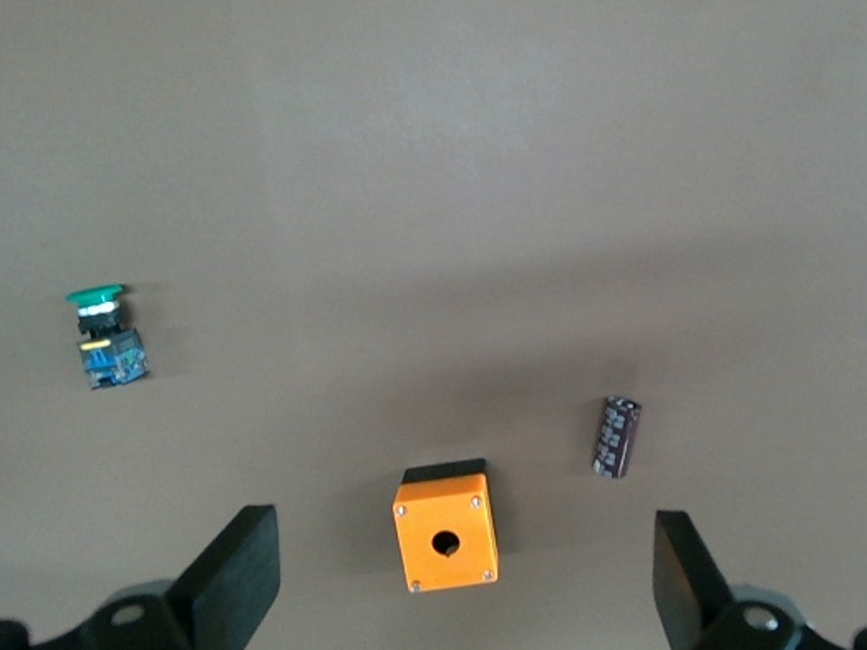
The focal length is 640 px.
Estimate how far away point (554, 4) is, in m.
0.488
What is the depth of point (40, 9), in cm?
47.9
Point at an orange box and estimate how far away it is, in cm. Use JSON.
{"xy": [445, 528], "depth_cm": 49.8}
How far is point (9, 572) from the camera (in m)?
0.562
